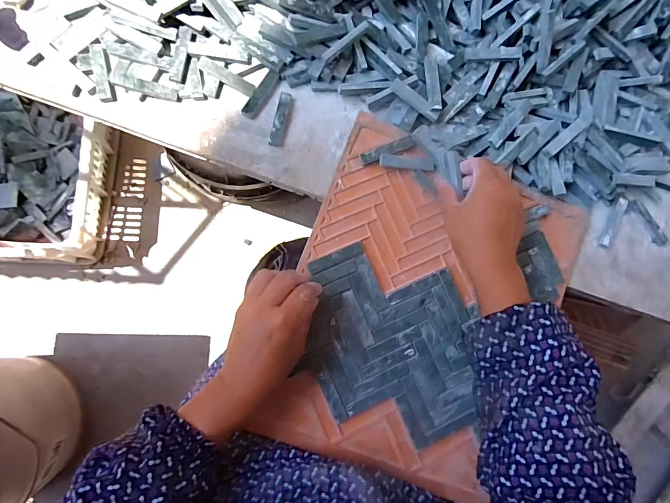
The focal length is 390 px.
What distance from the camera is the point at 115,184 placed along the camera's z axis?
2.698ft

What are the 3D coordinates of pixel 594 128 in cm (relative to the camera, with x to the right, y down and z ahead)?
(30.3, -14.4, 45.7)

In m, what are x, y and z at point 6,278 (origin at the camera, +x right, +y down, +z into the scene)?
(-0.624, 0.052, 0.738)

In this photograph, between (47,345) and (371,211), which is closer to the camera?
(371,211)

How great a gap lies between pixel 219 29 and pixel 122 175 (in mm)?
531

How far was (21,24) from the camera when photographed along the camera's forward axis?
0.392 m

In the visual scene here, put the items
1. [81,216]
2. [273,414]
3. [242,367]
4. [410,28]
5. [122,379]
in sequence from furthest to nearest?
[122,379] → [81,216] → [410,28] → [273,414] → [242,367]

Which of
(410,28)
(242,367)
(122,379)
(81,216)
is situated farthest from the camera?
(122,379)

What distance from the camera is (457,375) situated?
0.426m

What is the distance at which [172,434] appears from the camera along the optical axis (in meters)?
0.318

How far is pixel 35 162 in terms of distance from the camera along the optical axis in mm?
731

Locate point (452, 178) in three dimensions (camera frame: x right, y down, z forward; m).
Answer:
(0.128, -0.079, 0.425)

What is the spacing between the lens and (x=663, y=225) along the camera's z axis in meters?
0.479

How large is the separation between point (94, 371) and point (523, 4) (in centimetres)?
94.0

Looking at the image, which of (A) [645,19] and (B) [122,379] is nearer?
(A) [645,19]

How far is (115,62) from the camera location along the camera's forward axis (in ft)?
1.337

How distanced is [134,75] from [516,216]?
0.405 meters

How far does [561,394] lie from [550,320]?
57 mm

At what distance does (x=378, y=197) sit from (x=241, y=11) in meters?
0.258

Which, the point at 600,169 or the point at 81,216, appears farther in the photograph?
the point at 81,216

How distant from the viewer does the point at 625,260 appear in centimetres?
47.1

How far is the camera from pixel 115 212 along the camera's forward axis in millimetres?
819

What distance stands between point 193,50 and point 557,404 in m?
0.480
